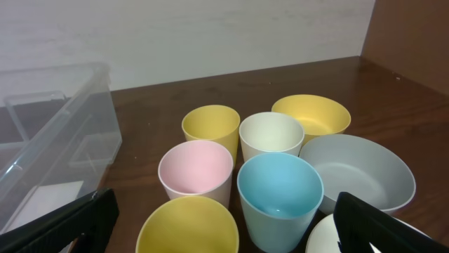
### Which half of the photo could be discarded by mistake without losing the part of the container located at <61, 137>, right or left?
Right

### For someone standing behind the camera and facing the same way, is the blue cup located at <279, 183> to their right or left of the yellow cup located at <191, 225>?
Right

